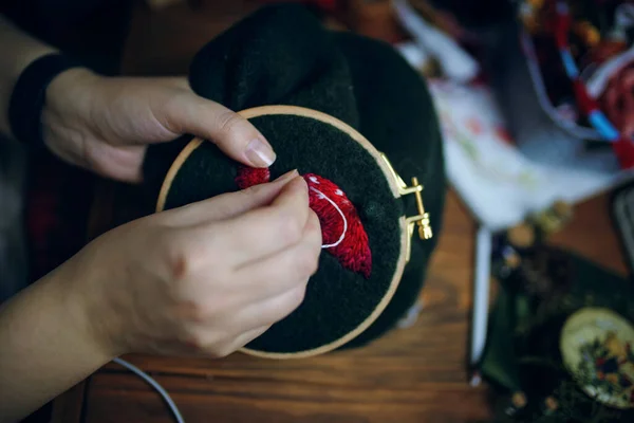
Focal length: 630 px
Q: how far between the gold metal hardware @ column 420, row 206 and the black felt hat @ column 338, row 161
[meters] A rough figure will do.
A: 0.05 meters
Q: Quick check: the wooden embroidery hoop @ column 380, row 165 wider than 0.27 meters?
A) Yes
B) No
A: B
Q: Actual length of the gold metal hardware, please.
A) 0.05 meters
B) 0.10 meters
A: A
Q: What depth would a depth sensor at the camera report for the wooden embroidery hoop @ column 380, row 165?
A) 0.18 meters
B) 0.63 meters
C) 0.34 meters
A: C
